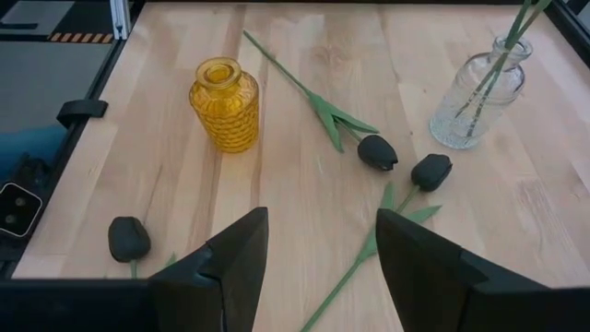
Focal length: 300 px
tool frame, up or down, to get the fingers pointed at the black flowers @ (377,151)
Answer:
It's down in the gripper's frame.
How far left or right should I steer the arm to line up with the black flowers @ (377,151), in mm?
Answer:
I'd say 77 mm to the right.
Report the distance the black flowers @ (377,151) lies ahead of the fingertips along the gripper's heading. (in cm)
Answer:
21.3 cm ahead.
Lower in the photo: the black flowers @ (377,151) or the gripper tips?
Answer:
In the photo, the gripper tips appear lower than the black flowers @ (377,151).
